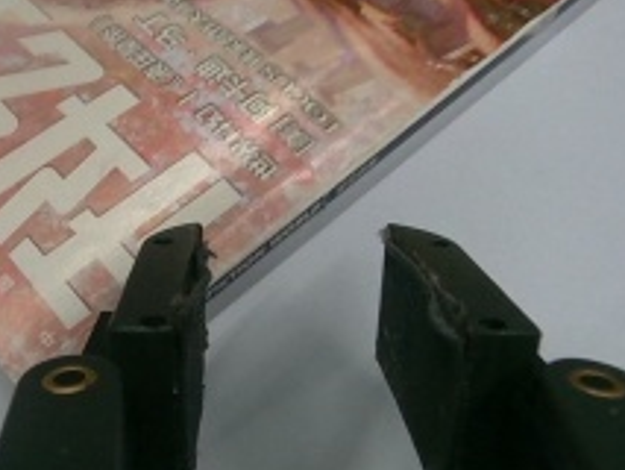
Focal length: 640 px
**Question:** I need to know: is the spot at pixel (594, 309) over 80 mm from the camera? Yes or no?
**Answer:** yes

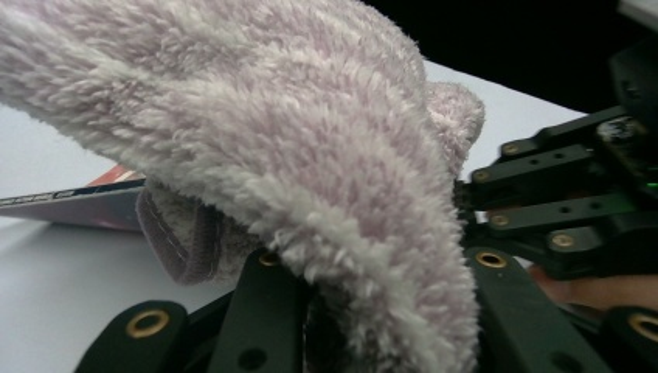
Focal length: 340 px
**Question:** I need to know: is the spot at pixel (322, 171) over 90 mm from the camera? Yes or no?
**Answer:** no

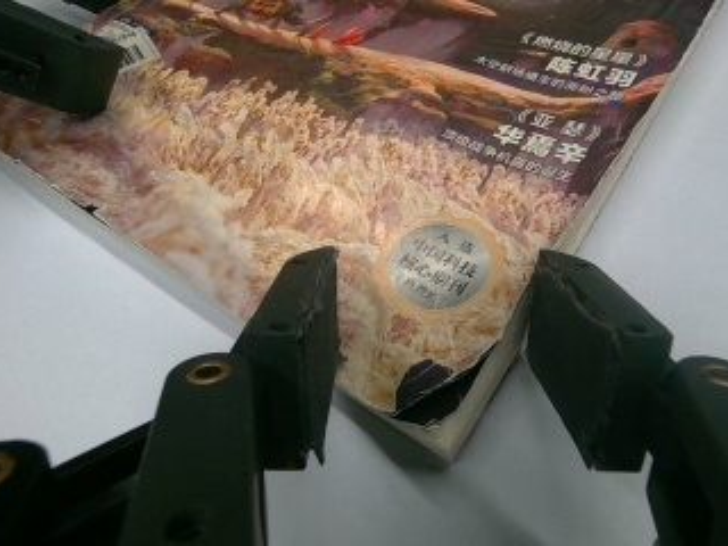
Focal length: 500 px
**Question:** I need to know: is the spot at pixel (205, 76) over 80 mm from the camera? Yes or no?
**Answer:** yes

